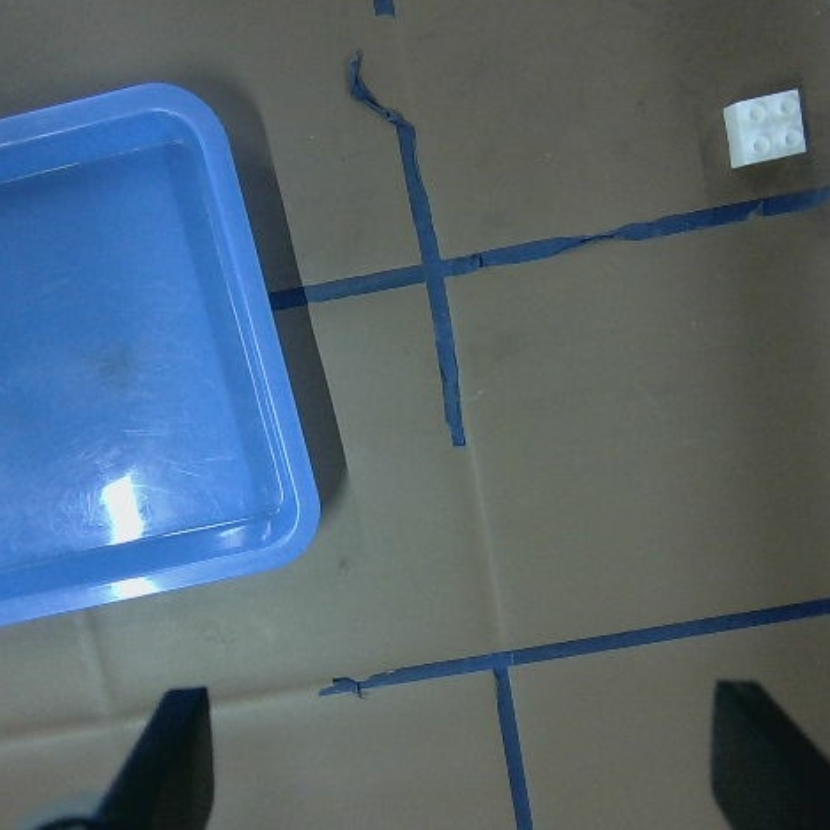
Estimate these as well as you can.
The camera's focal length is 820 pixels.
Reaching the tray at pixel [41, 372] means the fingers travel 0.22 meters left, 0.05 meters up and 0.32 meters forward.
